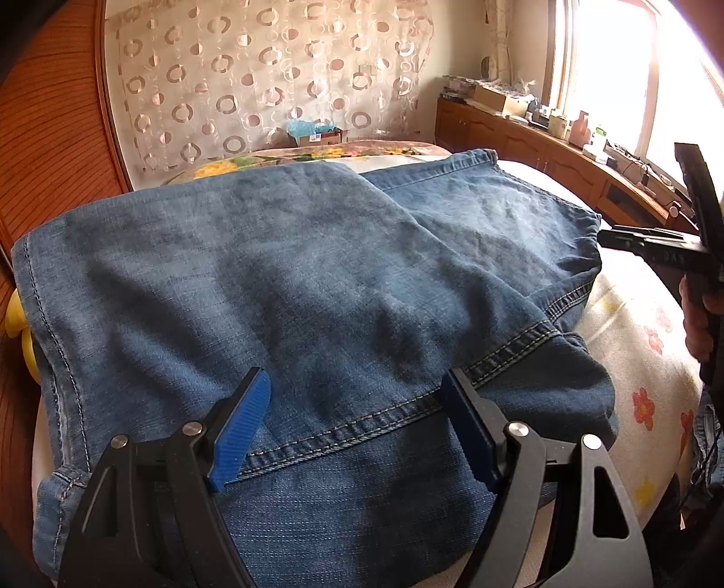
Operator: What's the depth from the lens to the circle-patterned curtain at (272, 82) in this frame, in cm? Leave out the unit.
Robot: 135.1
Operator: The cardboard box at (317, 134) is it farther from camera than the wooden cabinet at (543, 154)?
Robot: yes
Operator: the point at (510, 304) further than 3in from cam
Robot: yes
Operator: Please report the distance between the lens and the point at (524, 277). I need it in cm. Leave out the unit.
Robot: 16.4
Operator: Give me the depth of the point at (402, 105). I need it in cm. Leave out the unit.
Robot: 165.9
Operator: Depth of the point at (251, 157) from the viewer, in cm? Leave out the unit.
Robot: 111.8
